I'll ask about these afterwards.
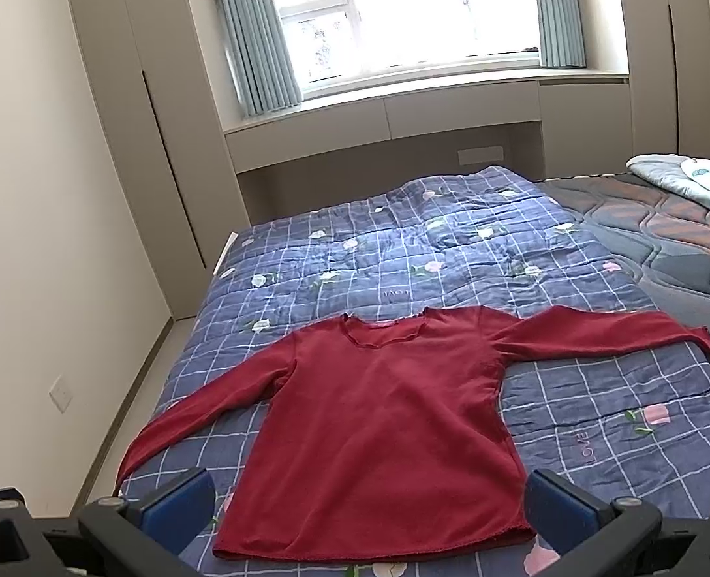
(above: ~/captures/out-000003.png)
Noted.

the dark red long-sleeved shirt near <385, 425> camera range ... 681 millimeters
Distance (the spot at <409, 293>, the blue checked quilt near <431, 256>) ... 179 millimeters
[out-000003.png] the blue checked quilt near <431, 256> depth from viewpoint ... 1182 millimeters
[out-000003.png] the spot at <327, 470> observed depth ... 632 millimeters
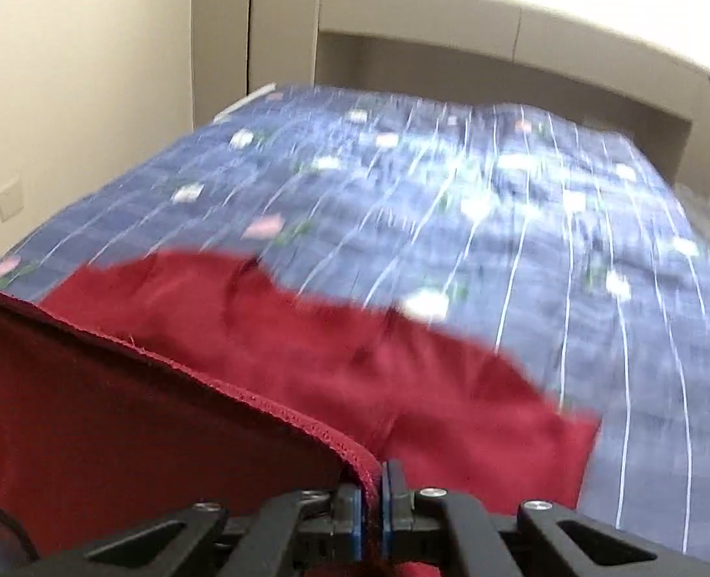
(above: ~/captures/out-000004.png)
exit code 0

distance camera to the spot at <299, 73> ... 1723 millimeters
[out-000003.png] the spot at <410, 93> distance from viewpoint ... 1936 millimeters
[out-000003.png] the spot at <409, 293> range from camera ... 1044 millimeters
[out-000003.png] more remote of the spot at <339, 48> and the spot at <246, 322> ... the spot at <339, 48>
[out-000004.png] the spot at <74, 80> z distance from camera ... 1263 millimeters
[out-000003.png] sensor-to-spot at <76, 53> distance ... 1747 millimeters
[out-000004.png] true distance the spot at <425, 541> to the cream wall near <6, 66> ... 1506 millimeters
